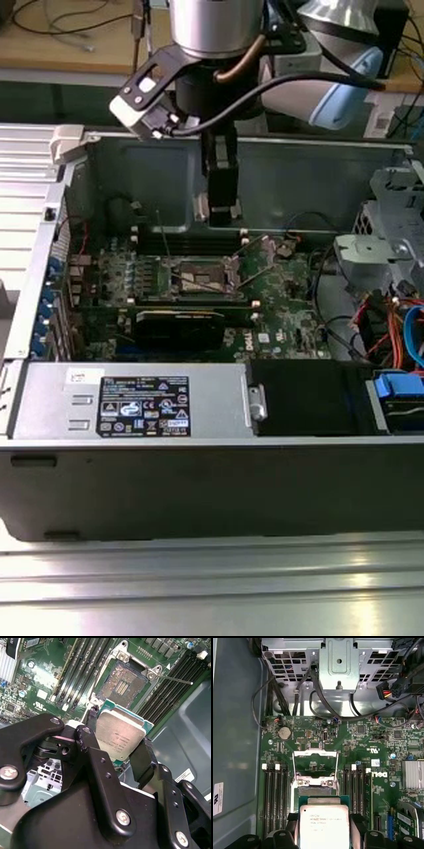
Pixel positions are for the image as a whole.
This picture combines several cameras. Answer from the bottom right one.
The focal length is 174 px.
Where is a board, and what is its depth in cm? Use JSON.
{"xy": [381, 748], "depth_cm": 27.6}
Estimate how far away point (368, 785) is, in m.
0.25
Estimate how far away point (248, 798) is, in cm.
24.5
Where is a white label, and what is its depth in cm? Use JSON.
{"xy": [218, 798], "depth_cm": 17.0}
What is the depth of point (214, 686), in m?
0.14
